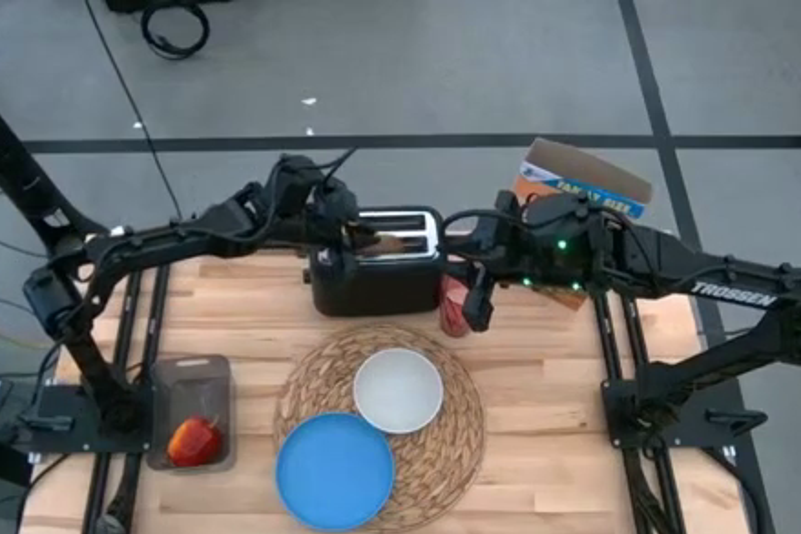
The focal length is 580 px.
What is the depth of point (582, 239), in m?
0.603
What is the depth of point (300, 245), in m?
0.904
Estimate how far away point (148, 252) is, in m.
0.722
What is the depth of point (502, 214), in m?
0.659
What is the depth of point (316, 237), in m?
0.890
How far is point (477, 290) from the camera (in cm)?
68.7
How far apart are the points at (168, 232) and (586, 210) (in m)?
0.510
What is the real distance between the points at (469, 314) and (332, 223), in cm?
29.1
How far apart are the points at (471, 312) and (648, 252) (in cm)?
20.0
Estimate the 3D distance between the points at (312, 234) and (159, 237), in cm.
23.1
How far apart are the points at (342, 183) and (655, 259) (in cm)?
45.2
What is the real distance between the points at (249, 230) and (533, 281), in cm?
38.5
